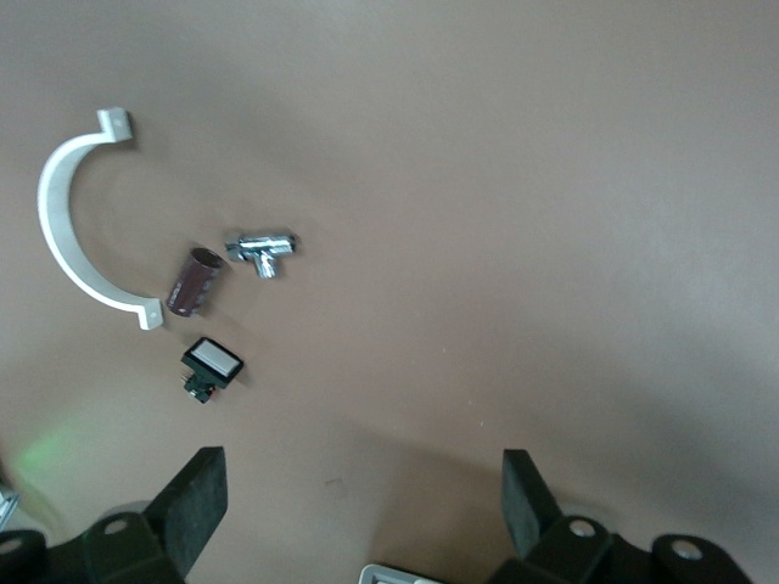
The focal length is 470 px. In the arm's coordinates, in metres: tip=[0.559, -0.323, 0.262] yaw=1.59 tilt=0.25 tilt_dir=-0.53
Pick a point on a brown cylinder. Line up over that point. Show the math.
Brown cylinder: pixel (196, 281)
Spot straight below the gripper: (421, 277)
Error right in the image ≈ -0.201 m
Error up in the image ≈ -0.002 m
Image right, in the arm's axes = (cos(yaw), sin(yaw)) = (cos(1.59), sin(1.59)) = (-0.019, 1.000)
Image up, in the arm's axes = (-sin(yaw), cos(yaw)) = (-1.000, -0.019)
Move = error right × image right + error up × image up = -0.201 × (-0.019, 1.000) + (-0.002) × (-1.000, -0.019) = (0.006, -0.201) m
Goal = tip + move = (0.559, -0.323) + (0.006, -0.201) = (0.565, -0.524) m
Length of the move = √(0.006² + (-0.201)²) = 0.201 m
Lined up to begin with (within 0.02 m)? 0.201 ≥ 0.02, so no
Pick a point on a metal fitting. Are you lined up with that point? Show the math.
Metal fitting: pixel (265, 251)
Spot straight below the gripper: (421, 277)
Error right in the image ≈ -0.134 m
Error up in the image ≈ 0.026 m
Image right, in the arm's axes = (cos(yaw), sin(yaw)) = (cos(1.59), sin(1.59)) = (-0.019, 1.000)
Image up, in the arm's axes = (-sin(yaw), cos(yaw)) = (-1.000, -0.019)
Move = error right × image right + error up × image up = -0.134 × (-0.019, 1.000) + 0.026 × (-1.000, -0.019) = (-0.023, -0.134) m
Goal = tip + move = (0.559, -0.323) + (-0.023, -0.134) = (0.536, -0.457) m
Length of the move = √((-0.023)² + (-0.134)²) = 0.136 m
Lined up (within 0.02 m)? 0.136 ≥ 0.02, so no
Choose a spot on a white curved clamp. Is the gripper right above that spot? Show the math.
White curved clamp: pixel (68, 235)
Spot straight below the gripper: (421, 277)
Error right in the image ≈ -0.337 m
Error up in the image ≈ 0.037 m
Image right, in the arm's axes = (cos(yaw), sin(yaw)) = (cos(1.59), sin(1.59)) = (-0.019, 1.000)
Image up, in the arm's axes = (-sin(yaw), cos(yaw)) = (-1.000, -0.019)
Move = error right × image right + error up × image up = -0.337 × (-0.019, 1.000) + 0.037 × (-1.000, -0.019) = (-0.031, -0.338) m
Goal = tip + move = (0.559, -0.323) + (-0.031, -0.338) = (0.528, -0.661) m
Length of the move = √((-0.031)² + (-0.338)²) = 0.339 m
Lined up (within 0.02 m)? 0.339 ≥ 0.02, so no
